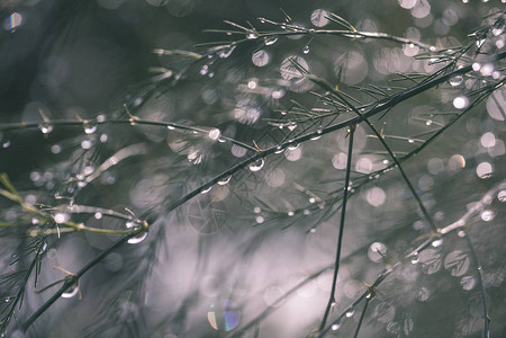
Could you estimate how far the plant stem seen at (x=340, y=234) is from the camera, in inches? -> 5.0 inches
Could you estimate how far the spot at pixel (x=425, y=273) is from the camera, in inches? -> 7.2 inches
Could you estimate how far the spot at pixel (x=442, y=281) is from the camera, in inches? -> 7.4 inches
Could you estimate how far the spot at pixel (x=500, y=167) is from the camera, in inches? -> 7.1 inches
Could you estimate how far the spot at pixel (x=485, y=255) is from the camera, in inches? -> 7.0 inches
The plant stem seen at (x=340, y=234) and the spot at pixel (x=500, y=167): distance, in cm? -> 7.4 centimeters
